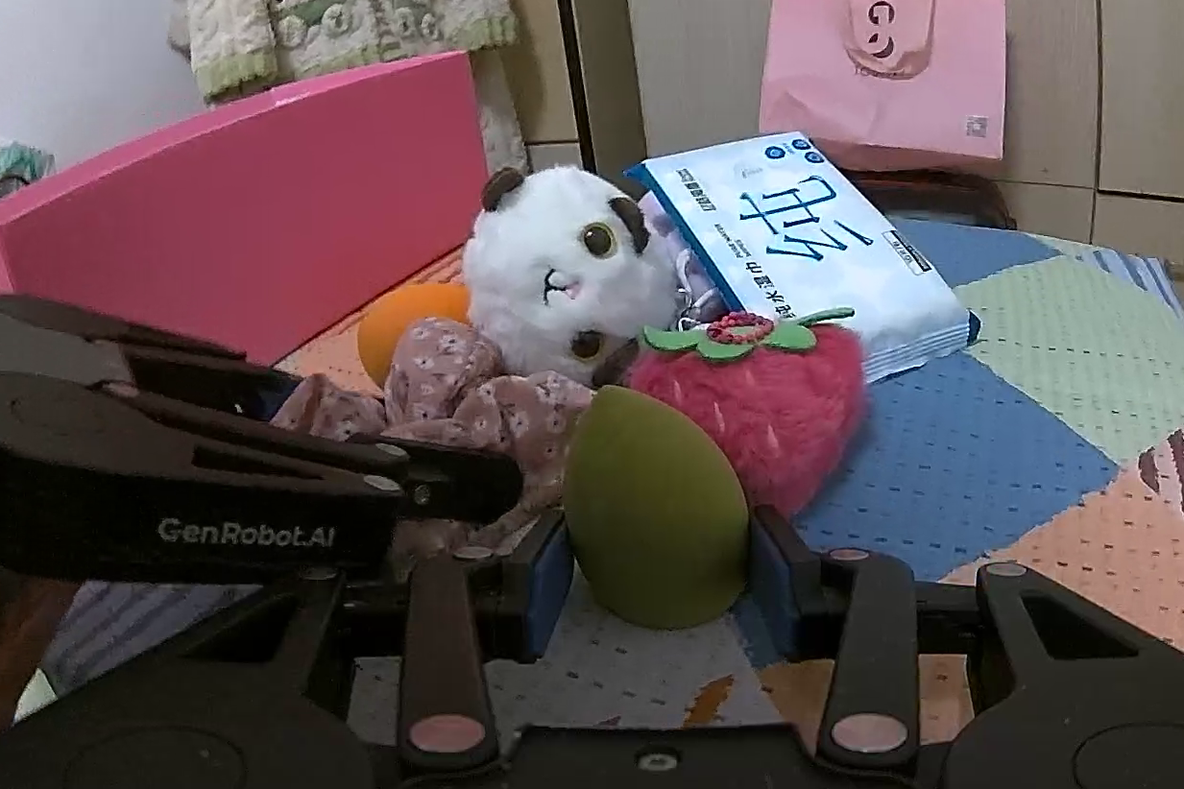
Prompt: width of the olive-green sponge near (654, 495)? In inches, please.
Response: 1.4 inches

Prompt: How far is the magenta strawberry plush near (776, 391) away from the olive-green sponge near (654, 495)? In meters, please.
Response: 0.050 meters

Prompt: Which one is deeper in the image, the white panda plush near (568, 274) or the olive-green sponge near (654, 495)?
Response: the white panda plush

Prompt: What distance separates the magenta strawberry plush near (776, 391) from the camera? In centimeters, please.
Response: 16.8 centimeters

